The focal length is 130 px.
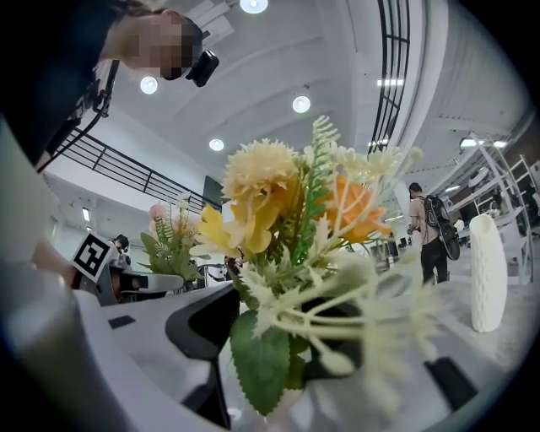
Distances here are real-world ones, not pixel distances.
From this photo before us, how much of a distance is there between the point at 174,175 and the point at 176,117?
205.0cm

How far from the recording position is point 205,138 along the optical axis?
4.119 meters

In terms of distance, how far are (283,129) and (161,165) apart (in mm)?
4545

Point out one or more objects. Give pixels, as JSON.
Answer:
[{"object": "white ribbed vase", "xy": [488, 272]}]

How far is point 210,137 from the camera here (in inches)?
161.90

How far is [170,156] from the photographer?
11.731 ft

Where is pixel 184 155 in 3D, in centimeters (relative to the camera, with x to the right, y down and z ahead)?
(-333.6, -247.6, 411.4)

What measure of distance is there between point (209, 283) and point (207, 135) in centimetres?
498.8

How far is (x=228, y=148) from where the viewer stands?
479.6cm

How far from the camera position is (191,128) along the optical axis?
3.596 m

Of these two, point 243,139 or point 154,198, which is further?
point 243,139

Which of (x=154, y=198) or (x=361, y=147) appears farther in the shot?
(x=361, y=147)

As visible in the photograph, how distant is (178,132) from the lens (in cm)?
351.4

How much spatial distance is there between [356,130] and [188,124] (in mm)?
6095

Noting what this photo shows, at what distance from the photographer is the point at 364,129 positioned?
11.777ft

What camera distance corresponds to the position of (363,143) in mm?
4243

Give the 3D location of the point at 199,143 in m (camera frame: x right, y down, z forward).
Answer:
(-2.783, -2.976, 4.226)
